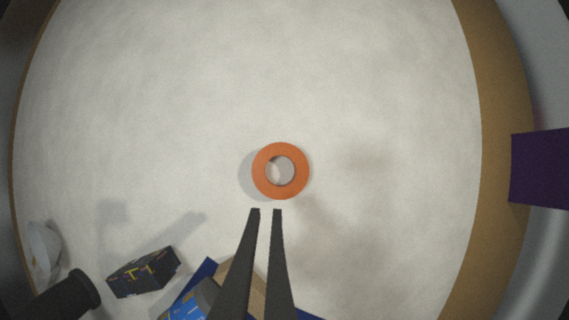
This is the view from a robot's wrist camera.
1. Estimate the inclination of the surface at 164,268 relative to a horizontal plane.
90 degrees
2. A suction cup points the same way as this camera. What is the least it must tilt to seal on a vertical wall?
86 degrees
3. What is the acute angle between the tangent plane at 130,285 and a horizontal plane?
0 degrees
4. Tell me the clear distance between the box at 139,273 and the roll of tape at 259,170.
139 millimetres
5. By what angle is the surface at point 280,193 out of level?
0 degrees
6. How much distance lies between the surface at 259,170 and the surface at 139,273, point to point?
176 millimetres
